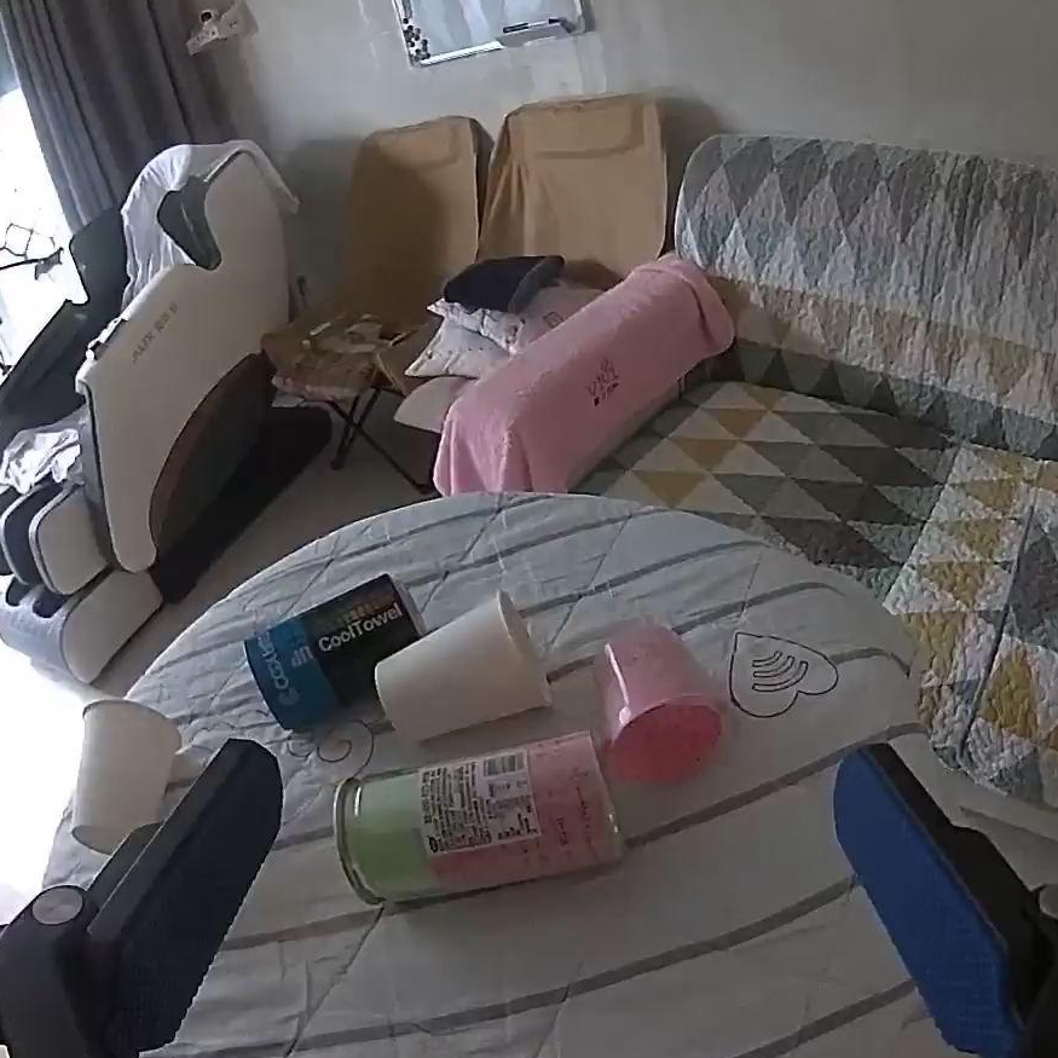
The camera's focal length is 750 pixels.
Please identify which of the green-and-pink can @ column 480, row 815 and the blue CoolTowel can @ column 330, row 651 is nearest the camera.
The green-and-pink can.
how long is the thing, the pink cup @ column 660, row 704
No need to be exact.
87 millimetres.
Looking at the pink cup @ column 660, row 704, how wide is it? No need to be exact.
58 millimetres.
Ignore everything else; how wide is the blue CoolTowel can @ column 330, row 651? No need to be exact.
67 millimetres.
